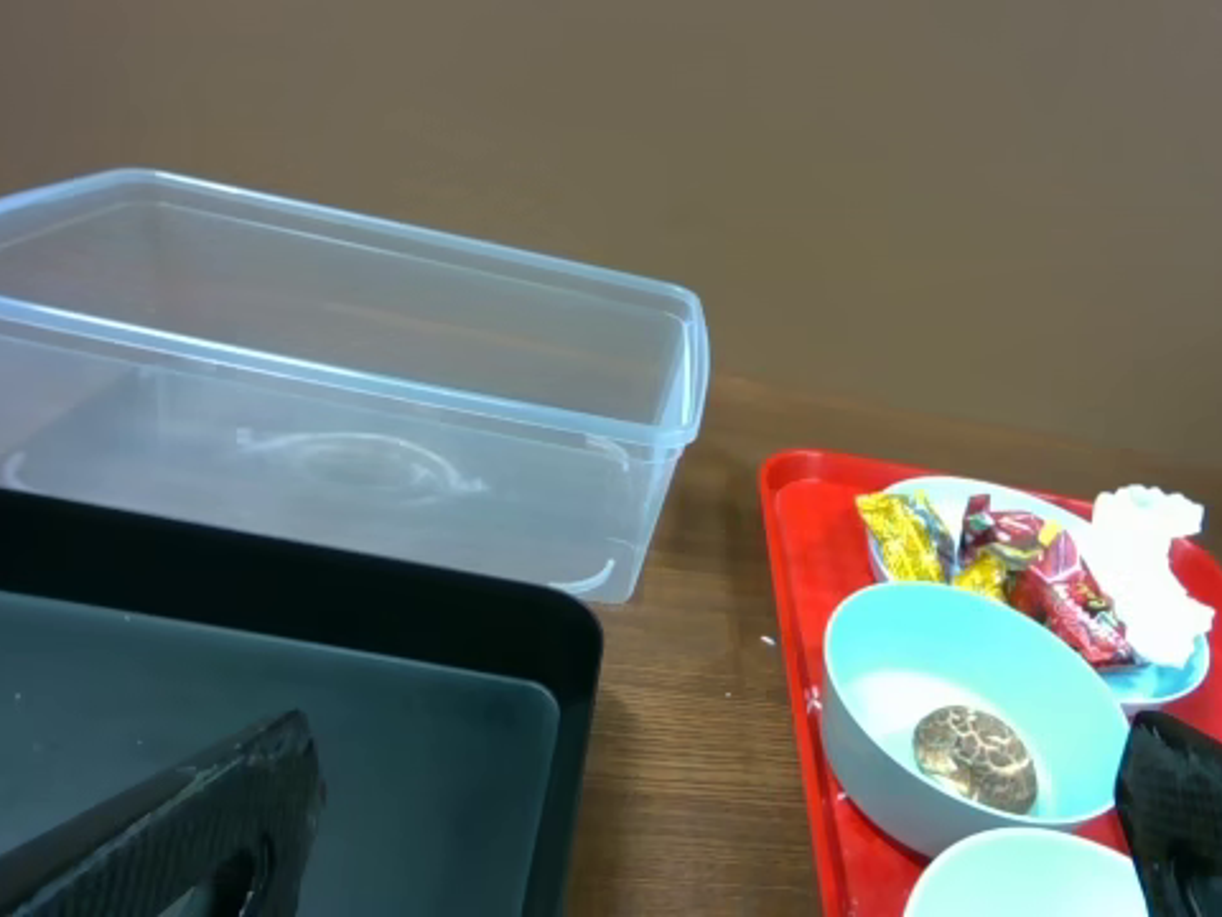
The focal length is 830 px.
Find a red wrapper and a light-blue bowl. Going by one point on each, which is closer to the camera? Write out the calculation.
Red wrapper: at (1057, 594), depth ≈ 40.7 cm
Light-blue bowl: at (933, 648), depth ≈ 35.7 cm
Compare the depths: 35.7 < 40.7
Closer: light-blue bowl
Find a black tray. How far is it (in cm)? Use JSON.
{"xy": [123, 632], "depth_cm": 29.3}
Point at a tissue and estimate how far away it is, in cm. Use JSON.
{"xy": [1146, 518], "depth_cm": 45.8}
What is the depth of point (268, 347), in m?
0.470
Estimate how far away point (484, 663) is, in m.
0.316
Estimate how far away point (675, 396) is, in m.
0.408
